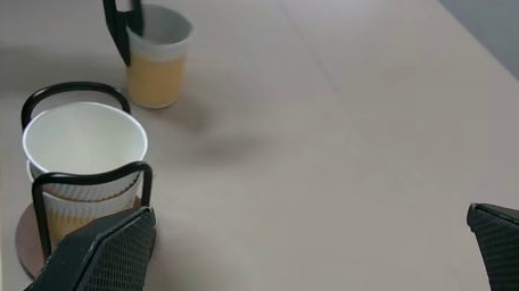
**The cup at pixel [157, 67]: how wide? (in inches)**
2

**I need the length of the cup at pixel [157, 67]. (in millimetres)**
101

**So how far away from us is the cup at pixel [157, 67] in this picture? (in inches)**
17

